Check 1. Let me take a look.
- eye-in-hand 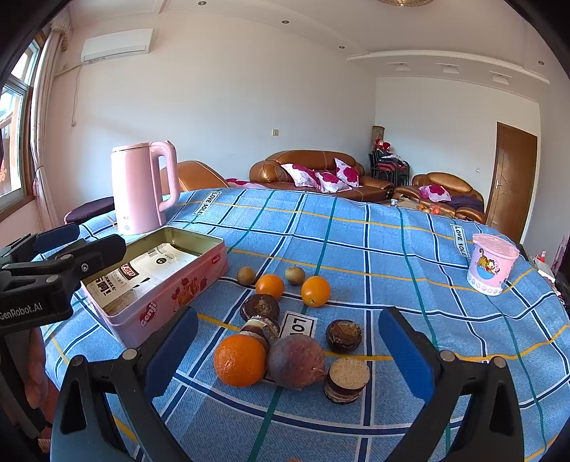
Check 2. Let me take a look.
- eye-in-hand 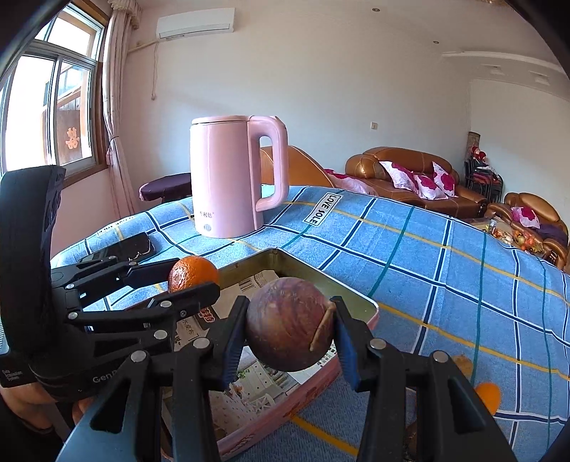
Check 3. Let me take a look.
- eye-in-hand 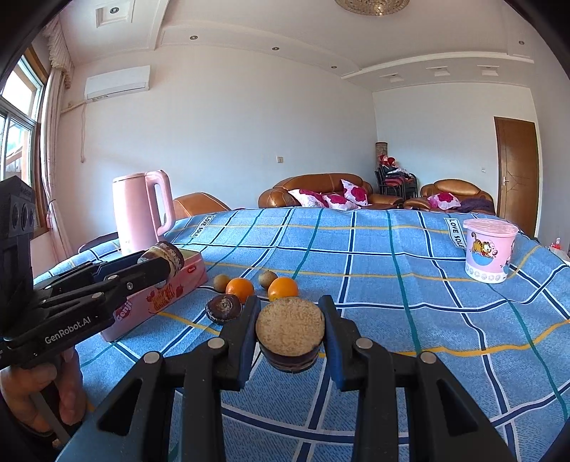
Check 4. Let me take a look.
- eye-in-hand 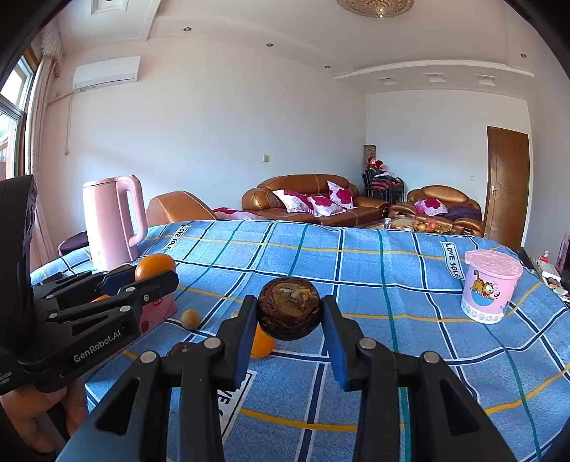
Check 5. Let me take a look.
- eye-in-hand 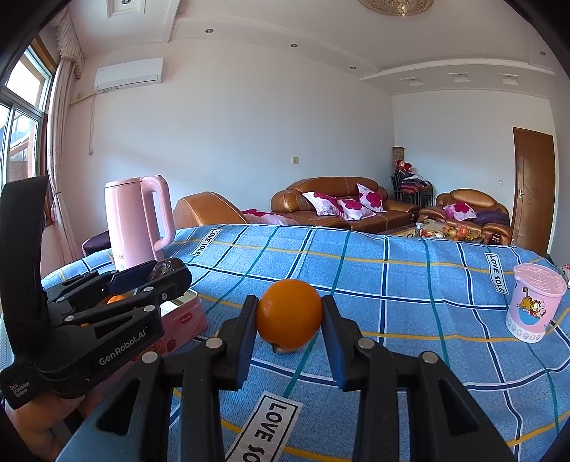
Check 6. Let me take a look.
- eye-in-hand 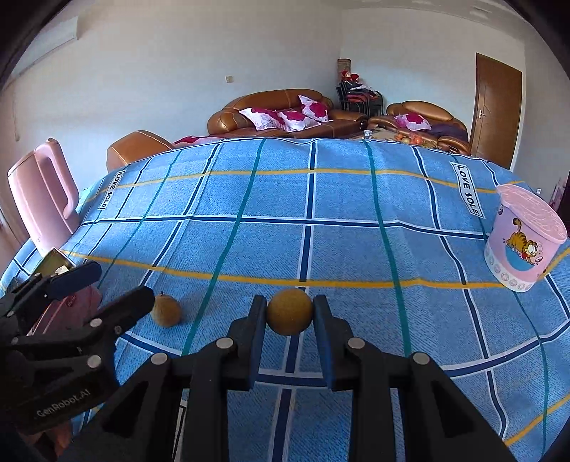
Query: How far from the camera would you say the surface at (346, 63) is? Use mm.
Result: 2938 millimetres
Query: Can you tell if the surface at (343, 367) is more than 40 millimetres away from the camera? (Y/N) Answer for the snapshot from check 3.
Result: Y
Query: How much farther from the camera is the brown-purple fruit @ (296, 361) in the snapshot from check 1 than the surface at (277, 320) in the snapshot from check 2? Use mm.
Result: 52 millimetres
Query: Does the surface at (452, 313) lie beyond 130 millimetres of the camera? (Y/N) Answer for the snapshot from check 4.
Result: Y
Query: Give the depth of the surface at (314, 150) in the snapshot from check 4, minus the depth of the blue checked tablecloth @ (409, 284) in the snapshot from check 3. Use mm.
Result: 2981 millimetres
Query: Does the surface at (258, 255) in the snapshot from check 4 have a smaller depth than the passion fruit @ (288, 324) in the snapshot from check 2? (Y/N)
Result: N
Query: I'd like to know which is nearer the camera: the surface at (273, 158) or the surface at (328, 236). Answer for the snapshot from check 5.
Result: the surface at (328, 236)
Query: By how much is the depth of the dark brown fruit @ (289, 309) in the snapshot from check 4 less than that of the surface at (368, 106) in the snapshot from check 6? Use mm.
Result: 2728 millimetres
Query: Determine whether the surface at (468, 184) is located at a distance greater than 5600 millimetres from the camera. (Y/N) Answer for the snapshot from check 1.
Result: N
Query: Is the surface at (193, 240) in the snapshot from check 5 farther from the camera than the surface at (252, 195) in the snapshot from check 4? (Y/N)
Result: N
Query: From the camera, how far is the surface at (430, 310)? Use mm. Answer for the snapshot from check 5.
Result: 247 millimetres
